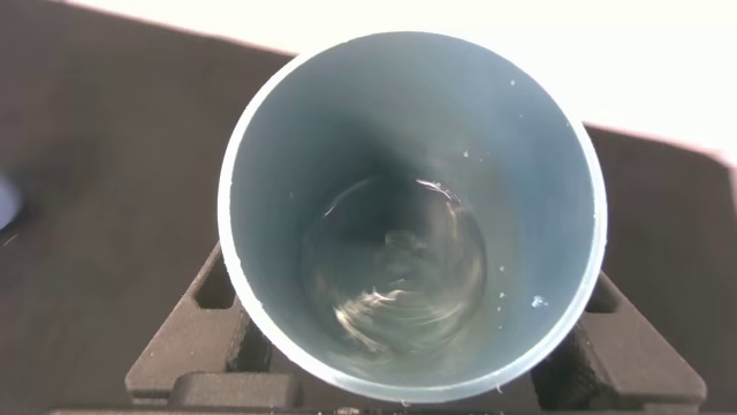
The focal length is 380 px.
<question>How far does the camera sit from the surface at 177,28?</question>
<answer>It's 448 mm away.</answer>
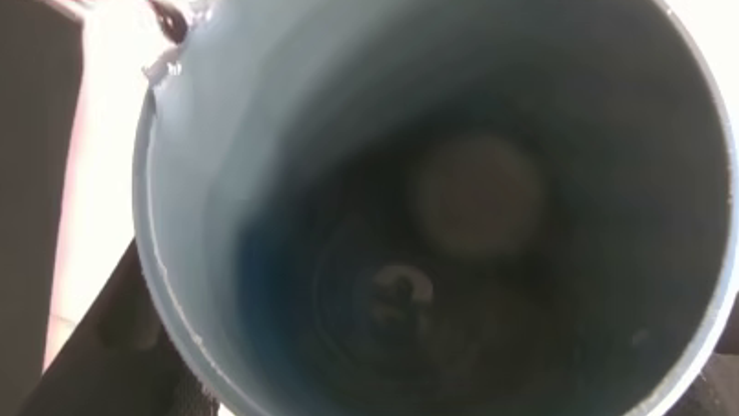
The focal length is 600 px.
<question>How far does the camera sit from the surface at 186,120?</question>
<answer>It's 78 mm away.</answer>
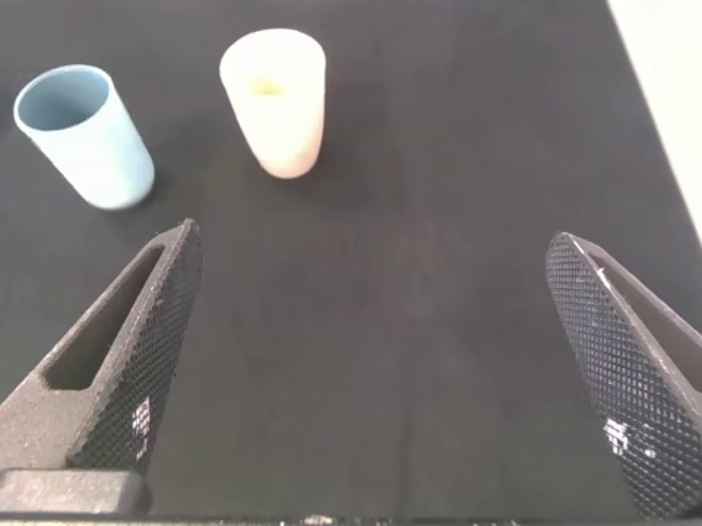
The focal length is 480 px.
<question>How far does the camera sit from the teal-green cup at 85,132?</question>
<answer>It's 334 mm away.</answer>
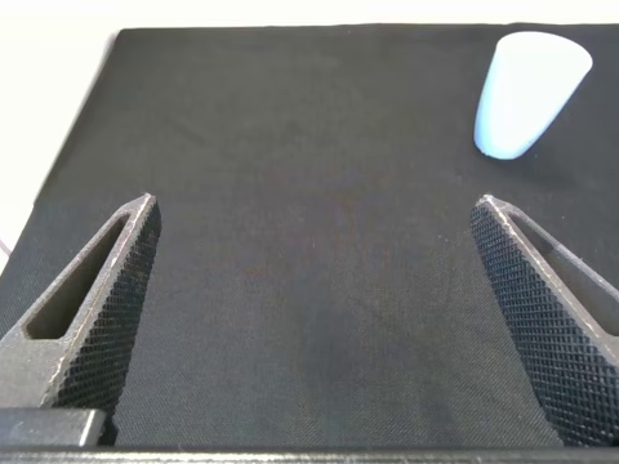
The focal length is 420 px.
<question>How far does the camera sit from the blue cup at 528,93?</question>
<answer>It's 374 mm away.</answer>
